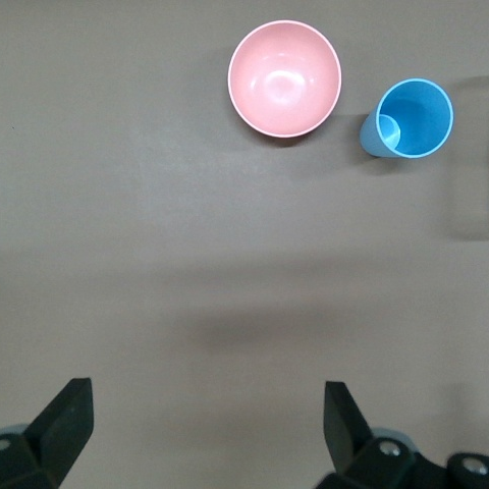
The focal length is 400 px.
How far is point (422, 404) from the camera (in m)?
0.563
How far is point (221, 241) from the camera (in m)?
0.538
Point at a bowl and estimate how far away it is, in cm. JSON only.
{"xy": [283, 68], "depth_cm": 49.7}
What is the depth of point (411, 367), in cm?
55.7
